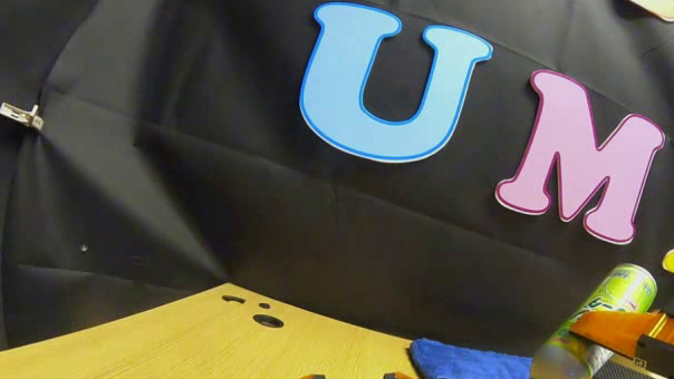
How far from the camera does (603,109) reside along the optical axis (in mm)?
581

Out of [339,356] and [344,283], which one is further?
[344,283]

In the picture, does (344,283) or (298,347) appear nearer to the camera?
(298,347)

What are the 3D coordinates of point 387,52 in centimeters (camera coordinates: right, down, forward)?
(9.3, -29.7, 63.0)

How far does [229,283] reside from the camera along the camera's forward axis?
2.364 feet

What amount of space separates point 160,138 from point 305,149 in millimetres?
292

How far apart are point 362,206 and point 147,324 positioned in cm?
42.1

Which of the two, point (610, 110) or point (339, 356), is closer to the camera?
point (339, 356)

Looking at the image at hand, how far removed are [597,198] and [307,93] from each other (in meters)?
0.614

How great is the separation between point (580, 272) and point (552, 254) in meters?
0.089

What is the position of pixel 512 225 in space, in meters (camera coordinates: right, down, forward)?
(0.327, 0.073, 0.605)

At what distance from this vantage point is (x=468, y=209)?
615mm

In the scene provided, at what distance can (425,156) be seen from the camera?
615 mm

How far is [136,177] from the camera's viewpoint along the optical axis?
617 millimetres

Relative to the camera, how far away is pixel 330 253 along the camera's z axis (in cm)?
66.3

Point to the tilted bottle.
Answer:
(566,360)

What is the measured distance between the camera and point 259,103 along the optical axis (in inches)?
25.31

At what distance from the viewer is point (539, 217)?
0.597m
